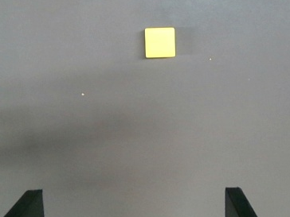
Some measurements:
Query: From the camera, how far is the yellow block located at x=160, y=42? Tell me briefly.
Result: I'd say 20.0 inches.
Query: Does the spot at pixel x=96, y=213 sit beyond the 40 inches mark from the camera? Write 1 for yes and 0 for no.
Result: 0
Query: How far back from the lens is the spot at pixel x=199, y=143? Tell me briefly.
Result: Approximately 23.6 inches.
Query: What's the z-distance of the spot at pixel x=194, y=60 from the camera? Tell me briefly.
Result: 21.9 inches or so.
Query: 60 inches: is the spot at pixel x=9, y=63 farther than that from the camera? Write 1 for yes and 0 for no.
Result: 0
